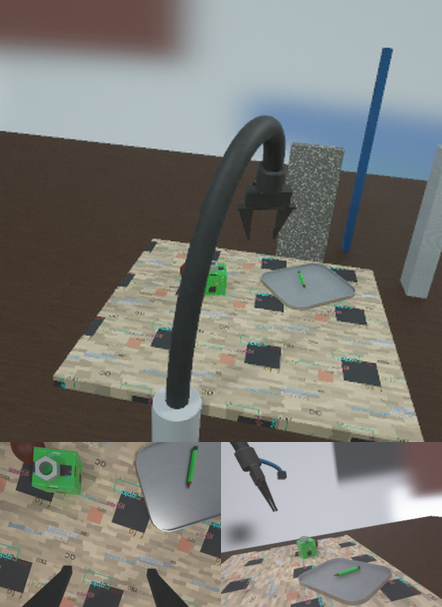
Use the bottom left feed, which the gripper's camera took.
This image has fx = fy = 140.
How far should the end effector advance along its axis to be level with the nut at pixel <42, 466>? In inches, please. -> 6.1 inches
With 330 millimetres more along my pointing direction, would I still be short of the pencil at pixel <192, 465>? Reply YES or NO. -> NO
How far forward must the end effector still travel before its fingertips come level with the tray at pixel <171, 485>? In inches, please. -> 9.2 inches
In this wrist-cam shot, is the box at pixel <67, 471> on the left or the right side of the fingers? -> left
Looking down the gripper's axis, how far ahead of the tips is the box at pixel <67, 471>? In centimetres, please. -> 16.5 centimetres
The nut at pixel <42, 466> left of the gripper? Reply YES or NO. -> YES
